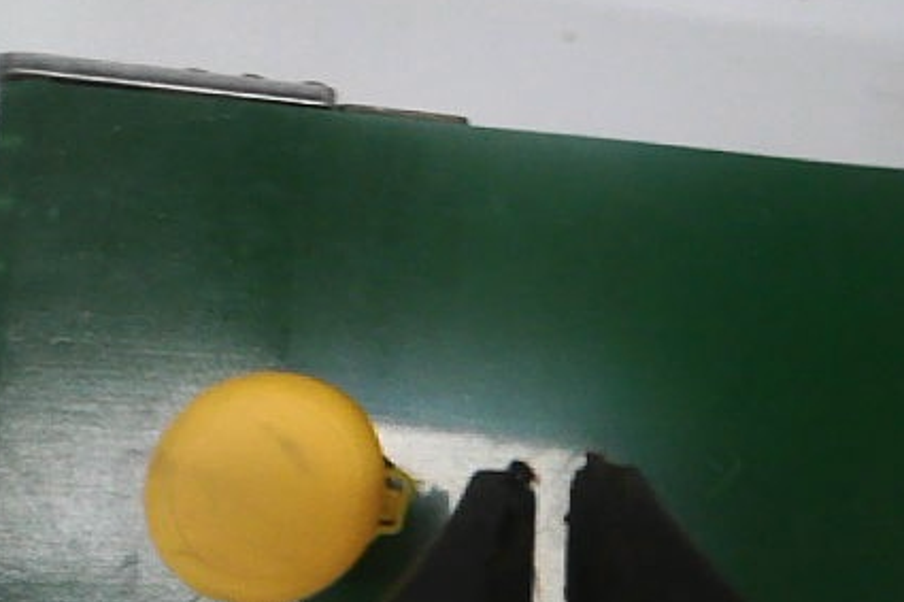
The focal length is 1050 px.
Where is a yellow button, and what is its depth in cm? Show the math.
Location: (271, 481)
Edges: (189, 404), (344, 572)
Apparent span = √((344 − 189)² + (572 − 404)²) = 229 px
Physical span ≈ 3.7 cm
Distance = focal length × physical span / apparent span = 1050 × 3.7 / 229 = 17.0 cm
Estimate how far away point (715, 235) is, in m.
0.270
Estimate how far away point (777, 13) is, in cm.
36.5
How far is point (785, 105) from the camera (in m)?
0.358
